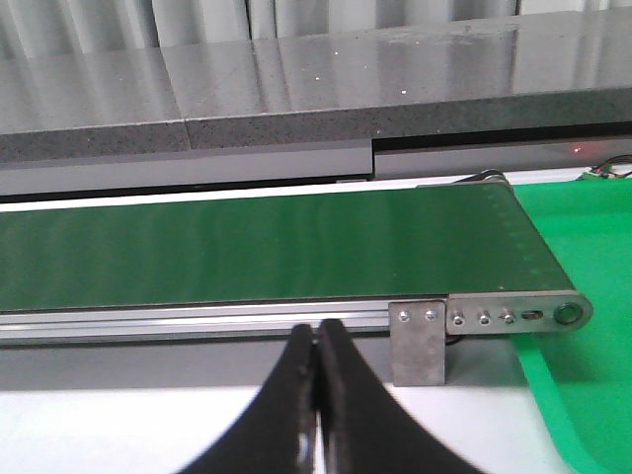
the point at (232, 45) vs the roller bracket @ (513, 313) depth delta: 728 millimeters
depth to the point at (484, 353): 344 millimeters
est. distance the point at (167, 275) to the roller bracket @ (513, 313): 230 millimeters
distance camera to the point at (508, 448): 281 millimeters
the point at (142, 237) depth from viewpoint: 394 millimeters
